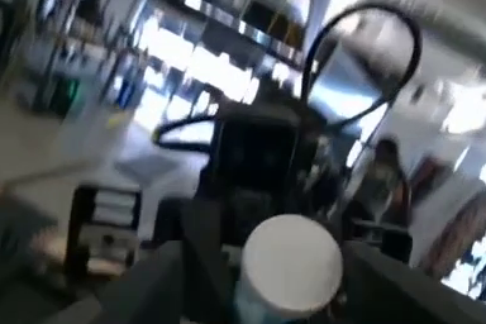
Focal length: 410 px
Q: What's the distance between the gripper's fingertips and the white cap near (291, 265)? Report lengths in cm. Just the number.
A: 0.8
